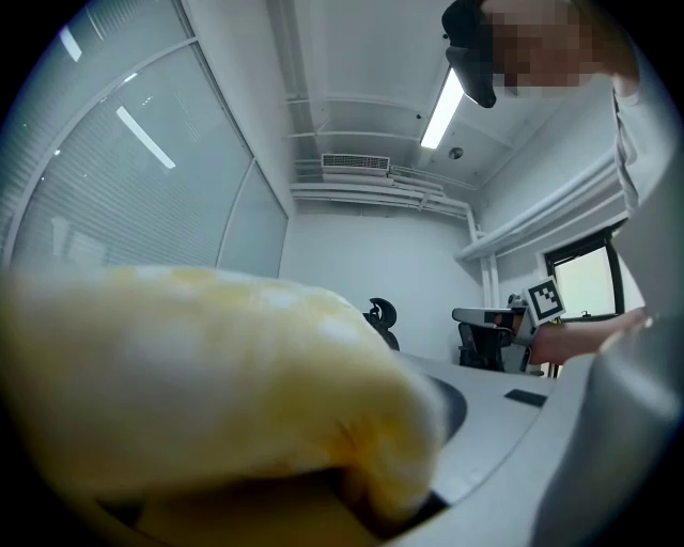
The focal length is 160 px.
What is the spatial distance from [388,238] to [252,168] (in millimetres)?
2081

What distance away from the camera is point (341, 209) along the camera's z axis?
106.04 inches

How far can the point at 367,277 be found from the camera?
2349 millimetres

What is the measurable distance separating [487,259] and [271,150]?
3.299m

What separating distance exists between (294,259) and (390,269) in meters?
1.462

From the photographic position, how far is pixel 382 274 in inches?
93.07

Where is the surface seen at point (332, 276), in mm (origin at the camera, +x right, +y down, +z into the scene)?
(-155, 59, 2337)

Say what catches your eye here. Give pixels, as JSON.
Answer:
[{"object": "clothing", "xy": [214, 384]}]

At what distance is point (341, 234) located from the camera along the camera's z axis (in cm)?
254.2

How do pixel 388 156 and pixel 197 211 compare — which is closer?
pixel 197 211

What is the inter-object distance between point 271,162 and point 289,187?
596 mm

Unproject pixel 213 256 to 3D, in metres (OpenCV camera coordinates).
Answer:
(-0.907, -0.106, 0.944)

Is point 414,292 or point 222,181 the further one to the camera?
point 414,292

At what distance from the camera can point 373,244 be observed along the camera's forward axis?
8.198ft

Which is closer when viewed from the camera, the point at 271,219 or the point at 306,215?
the point at 271,219

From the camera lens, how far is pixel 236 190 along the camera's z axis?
1107mm

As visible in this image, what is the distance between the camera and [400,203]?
2338 mm

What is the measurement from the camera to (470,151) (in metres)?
1.715
